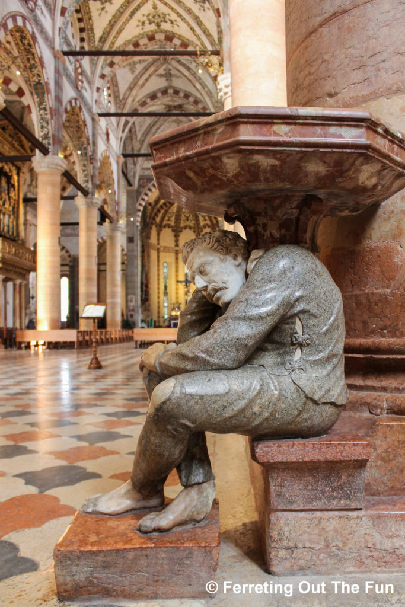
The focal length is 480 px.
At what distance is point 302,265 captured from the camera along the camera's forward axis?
1.50 meters

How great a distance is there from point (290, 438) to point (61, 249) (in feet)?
100

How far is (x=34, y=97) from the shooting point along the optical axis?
49.5 feet

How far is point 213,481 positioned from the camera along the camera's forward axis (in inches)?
64.8

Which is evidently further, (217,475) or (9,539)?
(217,475)

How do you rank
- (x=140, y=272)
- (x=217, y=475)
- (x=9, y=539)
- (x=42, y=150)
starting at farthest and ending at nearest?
1. (x=140, y=272)
2. (x=42, y=150)
3. (x=217, y=475)
4. (x=9, y=539)

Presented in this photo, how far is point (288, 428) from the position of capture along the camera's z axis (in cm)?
148

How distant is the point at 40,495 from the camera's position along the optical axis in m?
2.28

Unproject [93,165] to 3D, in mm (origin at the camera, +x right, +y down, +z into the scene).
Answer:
(-4507, -5751, 20109)

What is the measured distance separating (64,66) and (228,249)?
17.4 meters

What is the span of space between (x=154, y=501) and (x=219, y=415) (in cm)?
48

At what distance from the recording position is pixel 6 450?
3107mm

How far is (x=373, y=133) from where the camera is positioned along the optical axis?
4.61 ft

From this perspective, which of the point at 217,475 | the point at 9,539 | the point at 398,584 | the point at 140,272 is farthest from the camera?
the point at 140,272

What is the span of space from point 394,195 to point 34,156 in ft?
51.7

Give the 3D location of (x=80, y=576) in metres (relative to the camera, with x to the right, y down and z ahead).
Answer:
(-0.36, 0.80, 1.42)

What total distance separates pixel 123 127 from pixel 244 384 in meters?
25.7

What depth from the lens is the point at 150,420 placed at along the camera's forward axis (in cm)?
145

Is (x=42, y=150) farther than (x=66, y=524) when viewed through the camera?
Yes

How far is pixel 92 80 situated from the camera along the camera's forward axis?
19.6 m

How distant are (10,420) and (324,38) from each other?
3.60m

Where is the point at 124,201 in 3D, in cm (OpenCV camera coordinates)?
(-444, -582, 2769)

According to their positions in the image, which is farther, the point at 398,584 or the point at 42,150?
the point at 42,150
